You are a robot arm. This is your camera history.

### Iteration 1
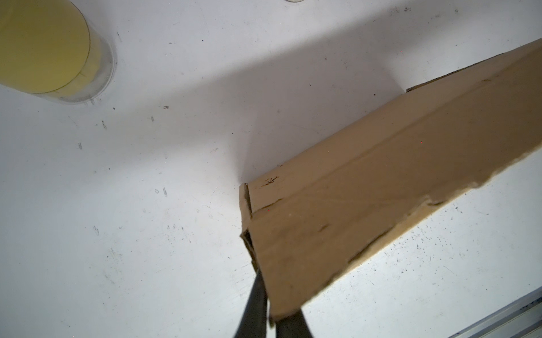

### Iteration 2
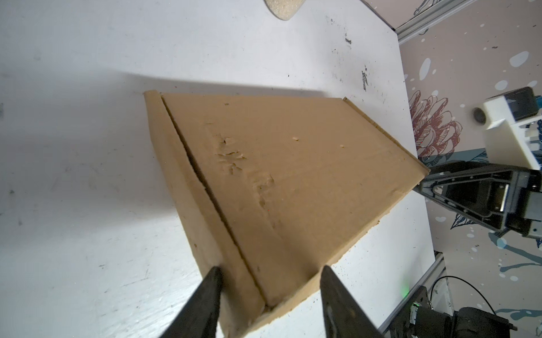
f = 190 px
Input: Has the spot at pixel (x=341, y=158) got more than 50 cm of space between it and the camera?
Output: Nope
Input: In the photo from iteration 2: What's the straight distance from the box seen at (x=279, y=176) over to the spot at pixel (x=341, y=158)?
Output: Straight-line distance, the box seen at (x=279, y=176) to the spot at pixel (x=341, y=158): 8.2 cm.
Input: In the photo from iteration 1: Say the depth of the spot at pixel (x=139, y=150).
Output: The spot at pixel (x=139, y=150) lies at roughly 26.2 cm from the camera.
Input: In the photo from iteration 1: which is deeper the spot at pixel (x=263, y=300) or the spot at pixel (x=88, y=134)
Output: Comparing how far the spot at pixel (x=263, y=300) and the spot at pixel (x=88, y=134) are from the camera, the farther is the spot at pixel (x=88, y=134).
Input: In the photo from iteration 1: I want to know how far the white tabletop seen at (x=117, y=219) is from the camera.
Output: The white tabletop seen at (x=117, y=219) sits 25.8 cm from the camera.
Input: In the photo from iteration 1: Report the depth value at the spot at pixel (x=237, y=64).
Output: By my estimate, the spot at pixel (x=237, y=64) is 27.6 cm from the camera.
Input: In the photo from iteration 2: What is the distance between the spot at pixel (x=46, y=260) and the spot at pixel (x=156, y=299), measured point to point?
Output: The distance of the spot at pixel (x=46, y=260) from the spot at pixel (x=156, y=299) is about 8.2 cm.
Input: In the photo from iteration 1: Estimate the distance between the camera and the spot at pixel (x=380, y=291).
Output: The distance from the camera to the spot at pixel (x=380, y=291) is 28.6 cm.
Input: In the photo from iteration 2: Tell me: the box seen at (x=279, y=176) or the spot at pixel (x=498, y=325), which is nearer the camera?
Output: Looking at the box seen at (x=279, y=176) and the spot at pixel (x=498, y=325), what sits nearer the lens is the box seen at (x=279, y=176).
